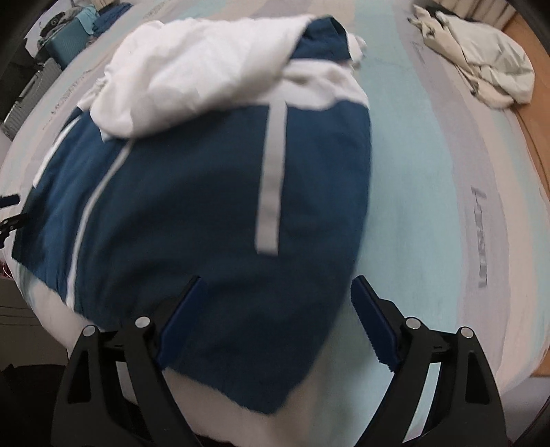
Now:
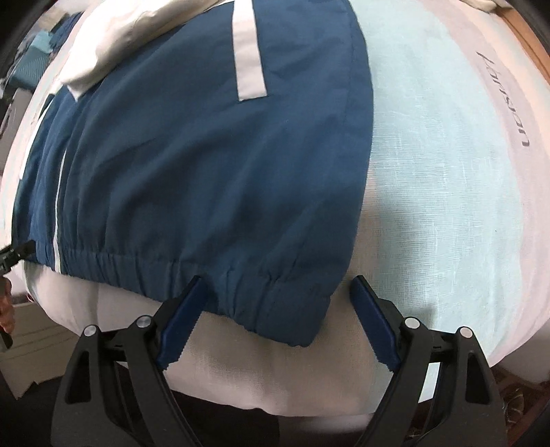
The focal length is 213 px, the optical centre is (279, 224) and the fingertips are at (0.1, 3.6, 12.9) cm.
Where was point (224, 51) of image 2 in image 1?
[251, 191]
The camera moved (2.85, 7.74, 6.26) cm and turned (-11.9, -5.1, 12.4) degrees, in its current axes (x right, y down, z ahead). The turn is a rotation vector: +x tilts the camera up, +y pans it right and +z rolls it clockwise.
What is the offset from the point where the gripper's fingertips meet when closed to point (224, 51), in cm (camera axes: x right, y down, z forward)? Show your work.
Match in image 1: (251, 191)
Lens distortion: too large to triangulate
Depth ≈ 13.6 cm
Right of the camera ≈ -4.8 cm
Down from the camera ≈ -15.2 cm
Offset = (right, down, depth) - fingertips = (-4.8, -15.2, 13.6) - (0.1, 3.6, 12.9) = (-4.9, -18.8, 0.7) cm
Between the fingers? no
